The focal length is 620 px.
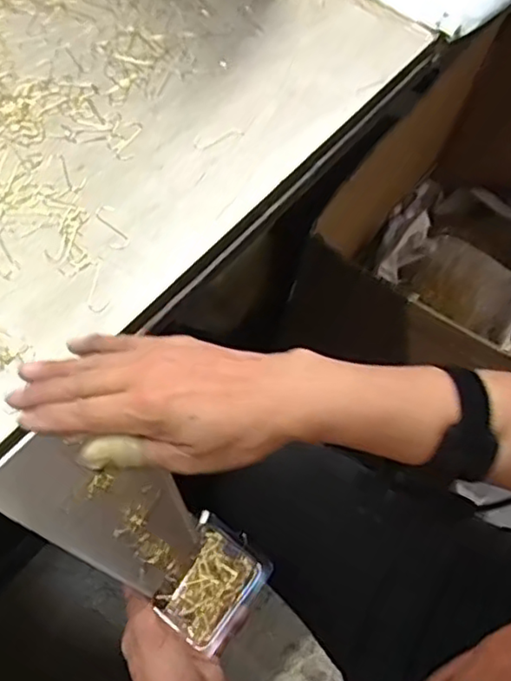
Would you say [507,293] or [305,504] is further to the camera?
[507,293]

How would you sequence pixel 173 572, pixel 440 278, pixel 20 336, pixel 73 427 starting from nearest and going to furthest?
pixel 73 427, pixel 20 336, pixel 173 572, pixel 440 278

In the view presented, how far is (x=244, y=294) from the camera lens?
0.922 meters

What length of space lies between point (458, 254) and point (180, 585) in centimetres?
98.8

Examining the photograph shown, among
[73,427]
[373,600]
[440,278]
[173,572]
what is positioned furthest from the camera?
[440,278]

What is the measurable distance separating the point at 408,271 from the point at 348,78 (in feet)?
2.371

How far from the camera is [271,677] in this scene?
3.228 feet

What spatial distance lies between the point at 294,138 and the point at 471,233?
0.870 metres

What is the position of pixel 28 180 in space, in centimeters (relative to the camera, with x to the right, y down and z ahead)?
(-17.8, -12.4, 47.4)

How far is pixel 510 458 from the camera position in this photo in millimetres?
380

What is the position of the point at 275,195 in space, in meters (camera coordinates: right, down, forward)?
(0.014, -0.114, 0.500)

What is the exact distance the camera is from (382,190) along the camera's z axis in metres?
1.448

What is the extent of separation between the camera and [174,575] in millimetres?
472

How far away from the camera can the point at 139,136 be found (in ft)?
1.673

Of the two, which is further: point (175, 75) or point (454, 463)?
point (175, 75)

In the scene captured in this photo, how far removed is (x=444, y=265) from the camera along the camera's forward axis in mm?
1273

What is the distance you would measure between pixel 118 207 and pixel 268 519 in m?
0.299

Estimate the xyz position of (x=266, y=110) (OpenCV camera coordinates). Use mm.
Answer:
(7, -192, 532)

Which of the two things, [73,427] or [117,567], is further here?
[117,567]

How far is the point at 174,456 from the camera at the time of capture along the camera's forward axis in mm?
325

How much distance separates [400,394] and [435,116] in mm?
1017

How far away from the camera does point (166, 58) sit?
555 millimetres

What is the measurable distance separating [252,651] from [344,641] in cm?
53.5
